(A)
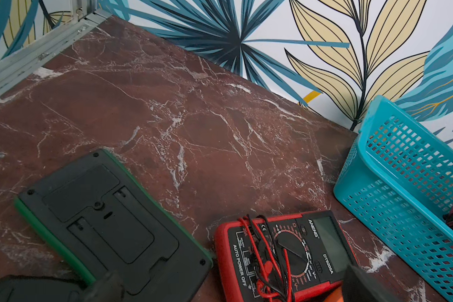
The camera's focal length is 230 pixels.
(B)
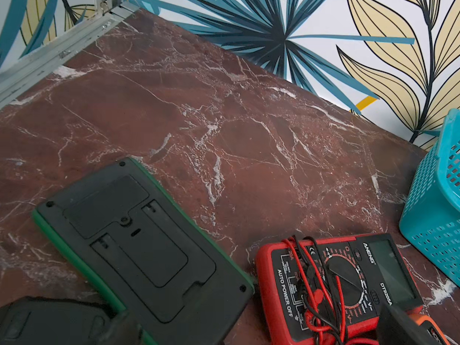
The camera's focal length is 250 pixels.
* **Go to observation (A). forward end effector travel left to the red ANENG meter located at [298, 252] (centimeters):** 12.4
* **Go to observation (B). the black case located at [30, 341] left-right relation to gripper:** left
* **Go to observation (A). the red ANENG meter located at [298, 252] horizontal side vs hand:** right
